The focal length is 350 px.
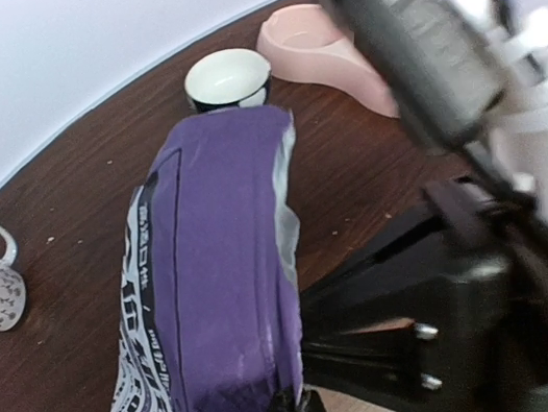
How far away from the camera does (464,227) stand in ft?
0.305

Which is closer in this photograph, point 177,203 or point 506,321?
point 506,321

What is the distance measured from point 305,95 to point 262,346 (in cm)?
44.8

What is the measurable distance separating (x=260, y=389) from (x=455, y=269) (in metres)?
0.064

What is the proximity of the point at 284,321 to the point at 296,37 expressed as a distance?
0.548m

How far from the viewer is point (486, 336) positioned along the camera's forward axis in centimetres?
8.0

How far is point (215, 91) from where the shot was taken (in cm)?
47.8

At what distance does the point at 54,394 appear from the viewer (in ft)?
1.069

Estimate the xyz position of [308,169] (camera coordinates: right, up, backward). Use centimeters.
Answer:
(4.3, 4.5, -43.4)

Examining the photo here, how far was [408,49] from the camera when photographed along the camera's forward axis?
0.228 ft

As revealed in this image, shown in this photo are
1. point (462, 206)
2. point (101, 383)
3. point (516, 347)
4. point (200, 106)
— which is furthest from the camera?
point (200, 106)

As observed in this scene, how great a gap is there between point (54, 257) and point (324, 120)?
0.414 metres

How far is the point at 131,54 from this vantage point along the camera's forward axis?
545 millimetres

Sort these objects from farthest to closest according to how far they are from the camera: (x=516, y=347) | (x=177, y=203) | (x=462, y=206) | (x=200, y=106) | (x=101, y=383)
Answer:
(x=200, y=106) → (x=101, y=383) → (x=177, y=203) → (x=462, y=206) → (x=516, y=347)

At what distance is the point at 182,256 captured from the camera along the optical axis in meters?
0.120

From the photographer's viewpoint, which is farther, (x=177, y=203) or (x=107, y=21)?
(x=107, y=21)

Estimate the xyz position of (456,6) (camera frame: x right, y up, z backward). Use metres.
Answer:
(0.041, 0.047, -0.064)

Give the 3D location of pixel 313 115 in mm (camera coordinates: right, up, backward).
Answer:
(53, 126, -474)

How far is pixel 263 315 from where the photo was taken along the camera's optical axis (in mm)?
100

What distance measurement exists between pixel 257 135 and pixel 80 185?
1.405 feet

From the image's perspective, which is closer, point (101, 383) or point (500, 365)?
point (500, 365)

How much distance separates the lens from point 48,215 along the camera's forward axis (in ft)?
1.448

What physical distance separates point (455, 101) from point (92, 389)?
0.429m
